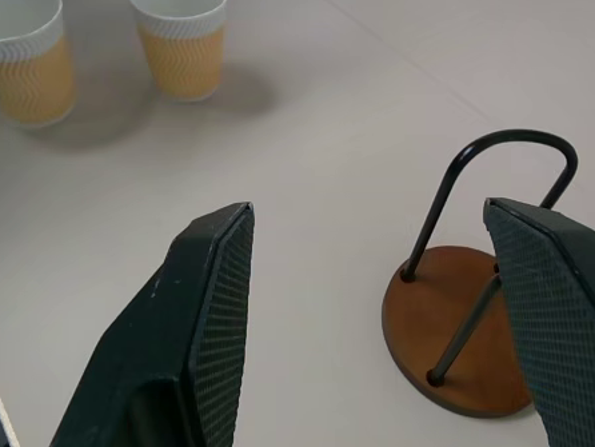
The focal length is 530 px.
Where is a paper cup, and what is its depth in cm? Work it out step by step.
Position in the image: (178, 2)
Edges: (139, 34), (223, 34)
Size in pixels = 223 - 139 = 84 px
Physical size ≈ 6.0 cm
Distance from the camera = focal length * physical size / size in pixels = 530 * 6.0 / 84 = 37.9 cm
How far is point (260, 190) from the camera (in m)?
0.364
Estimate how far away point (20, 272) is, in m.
0.308
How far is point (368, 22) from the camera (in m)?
0.520
